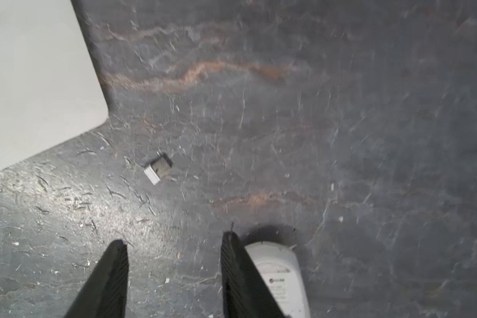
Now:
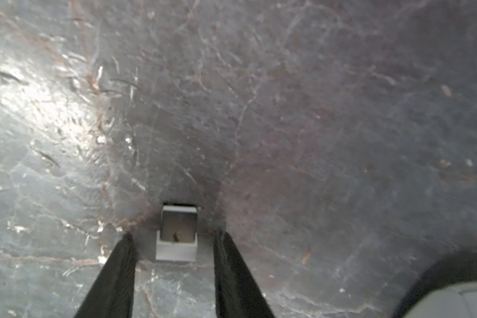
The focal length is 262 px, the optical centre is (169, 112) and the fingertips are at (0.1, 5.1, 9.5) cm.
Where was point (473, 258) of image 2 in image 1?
[249, 236]
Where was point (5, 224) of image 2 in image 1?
[50, 271]
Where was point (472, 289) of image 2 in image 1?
[253, 245]
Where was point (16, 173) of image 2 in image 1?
[52, 247]
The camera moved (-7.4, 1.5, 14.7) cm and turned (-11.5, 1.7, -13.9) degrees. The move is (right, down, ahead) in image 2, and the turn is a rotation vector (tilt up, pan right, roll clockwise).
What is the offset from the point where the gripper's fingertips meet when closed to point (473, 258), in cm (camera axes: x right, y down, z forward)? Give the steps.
Match in image 1: (249, 236)
Lens distortion: small
With the camera's turn undone = (249, 236) rotated by (11.5, -1.7, 13.9) degrees = (212, 189)
Shift in x = 212 - 473 = -261 px
Pixels from centre = 212 - 169 = 43 px
Depth = (focal length * move right - pixels from centre * move ahead) / shift = (262 * (-7.4) - 43 * 14.7) / (-261) = (-1938.8 - 632.1) / (-261) = -2570.9 / (-261) = 9.9 cm
Right of the camera ~ 11.6 cm
Down from the camera ~ 5.2 cm
Offset = (right, down, depth) - fingertips = (11.6, 5.2, 9.9) - (0.1, 5.1, 9.5) = (11.5, 0.1, 0.4) cm
Would closing now pinch that exact spot? no
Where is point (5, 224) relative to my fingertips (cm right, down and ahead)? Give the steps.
Match in image 1: (50, 271)
Lens distortion: small, but non-square pixels can throw off triangulation
Estimated depth ~ 9.3 cm
Right of the camera ~ -5.9 cm
Down from the camera ~ 3.7 cm
Offset = (right, down, depth) - fingertips = (-5.9, 3.7, 9.3) - (0.1, 5.1, 9.5) = (-6.0, -1.4, -0.2) cm
Would closing now pinch that exact spot? no
